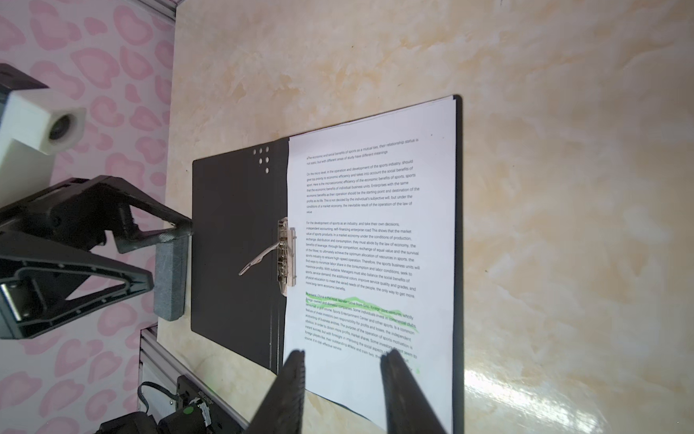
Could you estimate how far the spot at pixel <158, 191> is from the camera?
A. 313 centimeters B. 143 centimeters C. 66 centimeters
C. 66 centimeters
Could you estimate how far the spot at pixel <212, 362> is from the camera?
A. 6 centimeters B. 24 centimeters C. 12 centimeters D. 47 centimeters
D. 47 centimeters
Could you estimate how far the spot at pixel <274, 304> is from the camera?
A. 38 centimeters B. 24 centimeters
A. 38 centimeters
